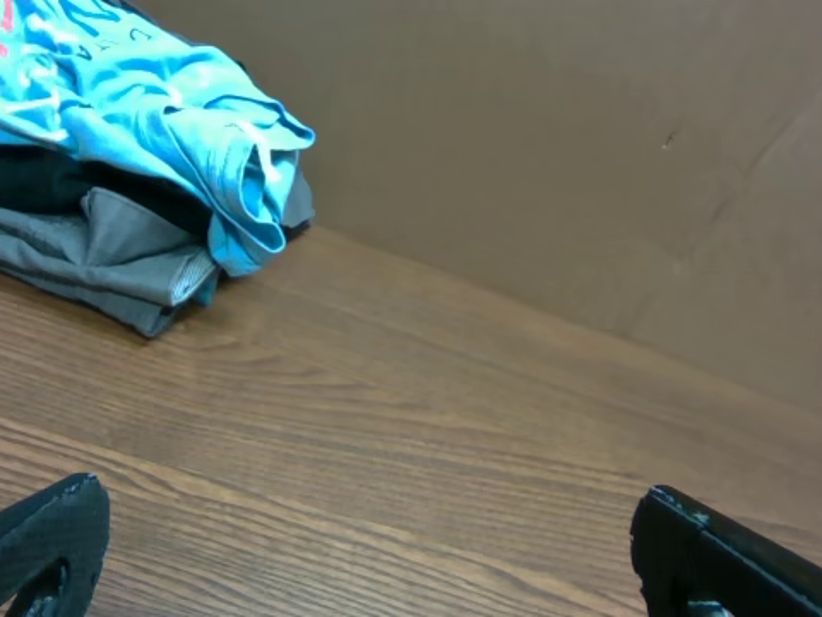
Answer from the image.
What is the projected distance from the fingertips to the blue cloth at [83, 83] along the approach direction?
30.5 cm
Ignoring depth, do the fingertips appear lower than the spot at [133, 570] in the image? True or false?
False
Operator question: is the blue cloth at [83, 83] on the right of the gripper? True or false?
False
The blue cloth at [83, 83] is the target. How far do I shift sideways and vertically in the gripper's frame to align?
Left by 18.6 cm, up by 4.7 cm
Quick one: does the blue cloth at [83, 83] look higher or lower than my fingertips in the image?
Higher
